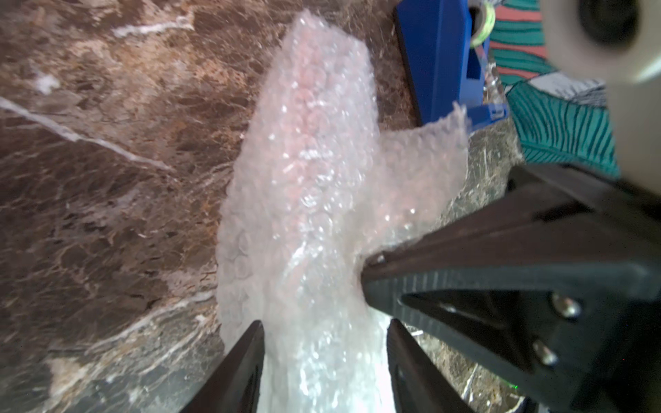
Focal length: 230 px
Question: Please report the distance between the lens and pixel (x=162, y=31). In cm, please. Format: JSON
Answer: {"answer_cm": 13.6}

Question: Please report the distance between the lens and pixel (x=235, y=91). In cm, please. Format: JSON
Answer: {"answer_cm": 15.5}

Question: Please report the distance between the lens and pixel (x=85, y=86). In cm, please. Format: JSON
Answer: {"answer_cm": 11.6}

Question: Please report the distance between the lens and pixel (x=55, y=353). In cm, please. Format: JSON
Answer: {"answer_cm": 10.1}

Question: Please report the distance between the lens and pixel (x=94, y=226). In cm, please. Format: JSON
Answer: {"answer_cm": 11.2}

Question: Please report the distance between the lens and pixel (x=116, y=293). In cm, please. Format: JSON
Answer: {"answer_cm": 11.3}

